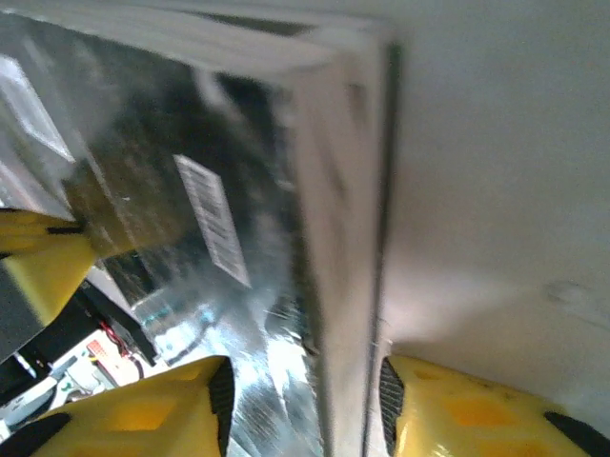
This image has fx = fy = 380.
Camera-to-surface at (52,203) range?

18.7 cm

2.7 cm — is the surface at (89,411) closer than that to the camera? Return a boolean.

false

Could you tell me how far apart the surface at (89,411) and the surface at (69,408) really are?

0.4 cm

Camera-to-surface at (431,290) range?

7.0 cm

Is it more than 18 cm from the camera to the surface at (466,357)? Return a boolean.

false

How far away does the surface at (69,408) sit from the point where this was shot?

6.5 cm

